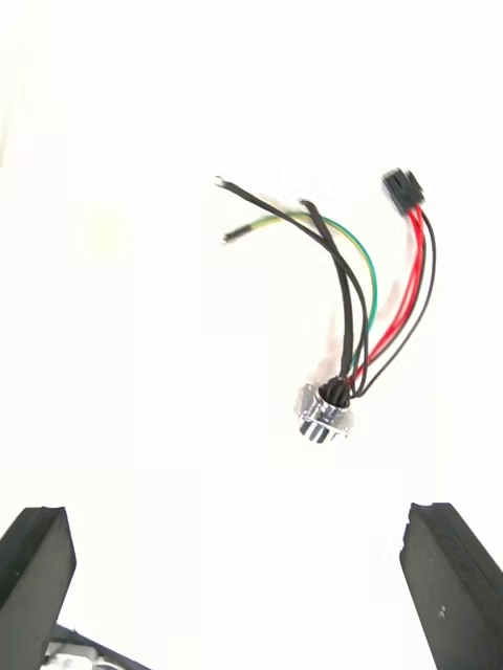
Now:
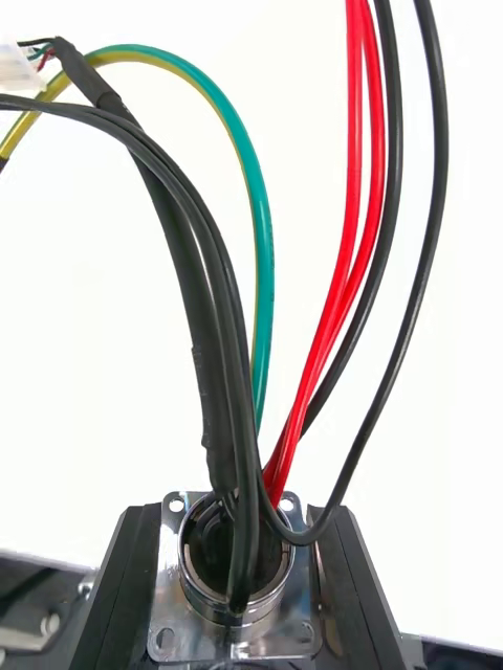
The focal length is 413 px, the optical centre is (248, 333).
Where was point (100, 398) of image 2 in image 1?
[138, 484]
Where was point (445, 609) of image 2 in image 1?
out of view
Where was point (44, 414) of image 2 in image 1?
[90, 486]
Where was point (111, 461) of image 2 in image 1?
[132, 536]
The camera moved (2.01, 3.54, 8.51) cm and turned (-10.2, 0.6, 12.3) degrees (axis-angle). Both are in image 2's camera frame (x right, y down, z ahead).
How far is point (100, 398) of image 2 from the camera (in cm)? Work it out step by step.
Same point in image 1: (138, 484)
Lens distortion: small
Without the rotation = (138, 484) rotated by (10.2, -0.6, -12.3) degrees = (165, 425)
Parallax in x = 165 − 100 = 65 px
Pixels from centre = 165 − 248 = -83 px
Depth = (focal length × move right − pixels from centre × move ahead) ÷ parallax = (413 × 2.01 − (-83) × 8.51) ÷ 65 = (830.13 − (-706.33)) ÷ 65 = 1536.46 ÷ 65 = 23.6 cm
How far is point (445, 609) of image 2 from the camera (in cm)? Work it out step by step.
Same point in image 1: out of view, so can't triangulate
Depth by eye ≈ 23.8 cm
